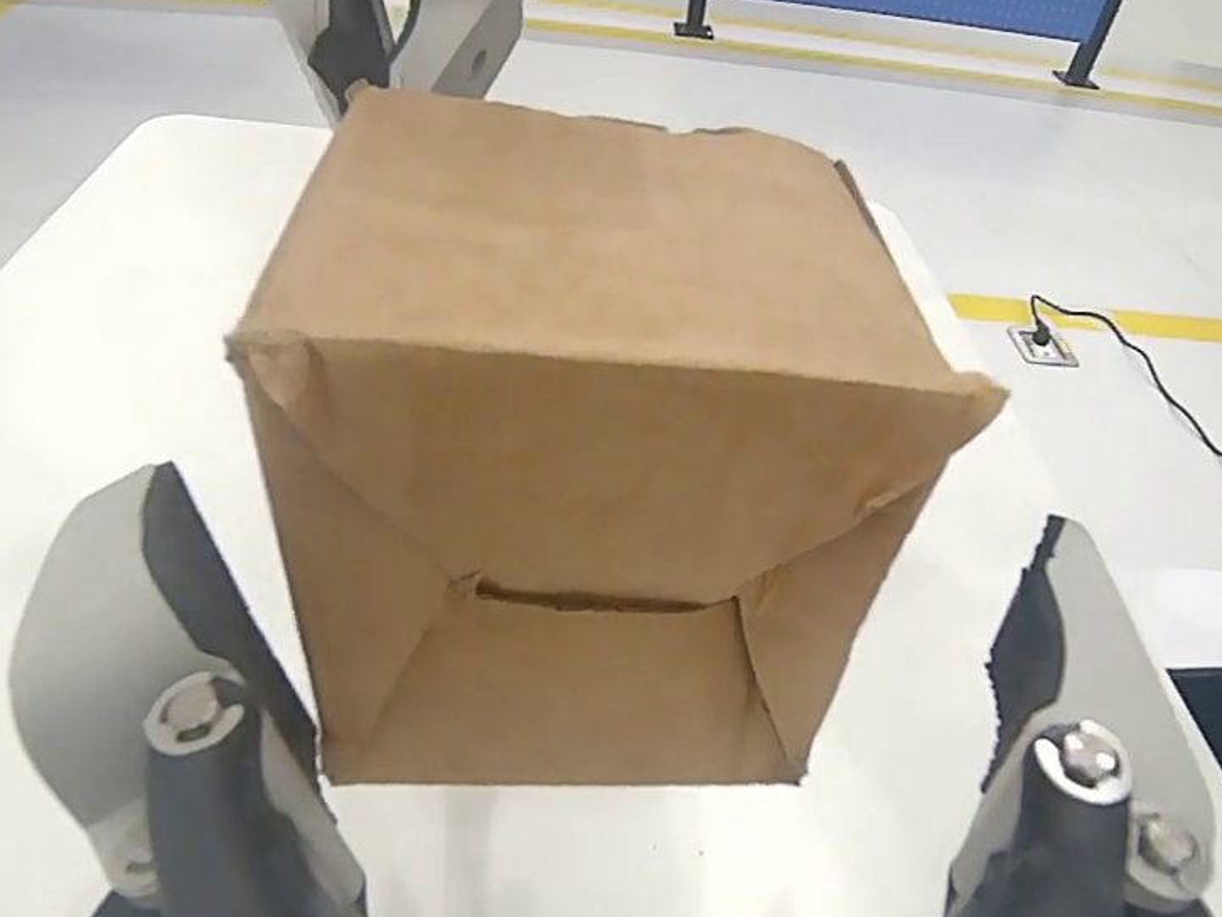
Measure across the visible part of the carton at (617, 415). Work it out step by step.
Actual size: about 10.0 cm
Edges: (617, 120), (617, 784)
Size in pixels = 784 - 120 = 664 px
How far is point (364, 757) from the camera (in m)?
0.117
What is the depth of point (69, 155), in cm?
177.2
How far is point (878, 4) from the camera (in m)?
2.828
